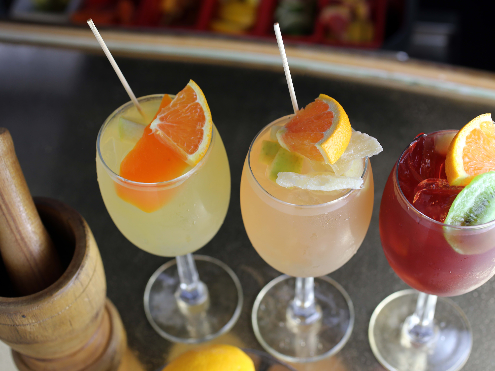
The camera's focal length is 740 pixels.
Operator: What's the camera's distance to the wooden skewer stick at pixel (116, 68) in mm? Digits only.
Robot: 434
